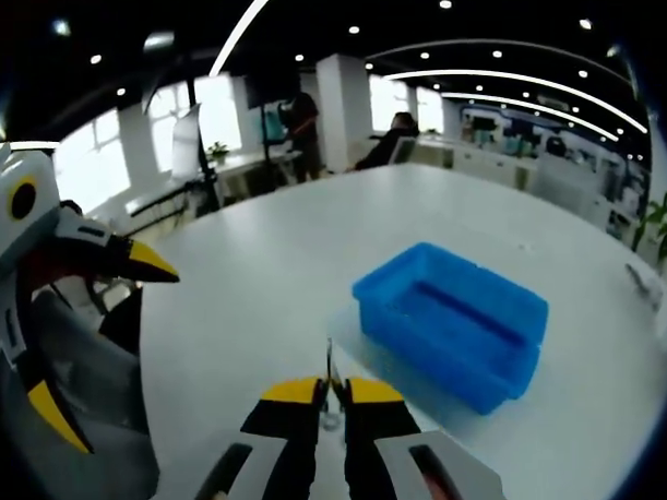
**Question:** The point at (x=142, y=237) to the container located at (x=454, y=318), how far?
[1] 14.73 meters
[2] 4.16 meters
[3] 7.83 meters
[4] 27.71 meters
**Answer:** 2

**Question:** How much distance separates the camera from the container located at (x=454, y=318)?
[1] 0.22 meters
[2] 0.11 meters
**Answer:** 1

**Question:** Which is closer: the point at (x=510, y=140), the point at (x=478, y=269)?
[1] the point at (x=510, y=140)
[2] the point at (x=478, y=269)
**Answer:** 2

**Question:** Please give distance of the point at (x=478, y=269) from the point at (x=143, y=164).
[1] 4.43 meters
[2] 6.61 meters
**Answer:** 1

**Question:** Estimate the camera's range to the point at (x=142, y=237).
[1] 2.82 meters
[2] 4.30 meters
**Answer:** 1

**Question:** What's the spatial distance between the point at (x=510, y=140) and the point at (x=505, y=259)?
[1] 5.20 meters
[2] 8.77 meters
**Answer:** 1

